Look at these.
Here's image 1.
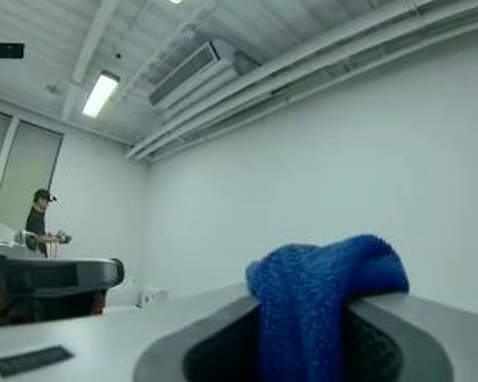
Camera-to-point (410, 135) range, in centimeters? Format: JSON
{"result_cm": 118.3}

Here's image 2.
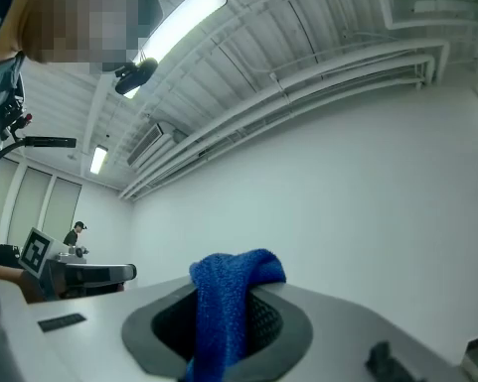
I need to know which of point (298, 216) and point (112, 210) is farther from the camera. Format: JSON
{"result": "point (112, 210)"}

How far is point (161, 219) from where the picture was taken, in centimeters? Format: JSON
{"result_cm": 226.9}

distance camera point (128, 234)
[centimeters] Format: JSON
{"result_cm": 295.3}

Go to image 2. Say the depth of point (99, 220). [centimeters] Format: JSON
{"result_cm": 250.9}

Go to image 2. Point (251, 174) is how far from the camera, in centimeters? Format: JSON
{"result_cm": 150.0}

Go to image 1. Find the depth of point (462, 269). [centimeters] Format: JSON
{"result_cm": 88.7}

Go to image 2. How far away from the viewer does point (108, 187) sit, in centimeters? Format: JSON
{"result_cm": 290.3}

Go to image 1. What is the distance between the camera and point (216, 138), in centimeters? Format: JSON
{"result_cm": 277.7}

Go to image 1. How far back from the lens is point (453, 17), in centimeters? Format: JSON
{"result_cm": 88.0}

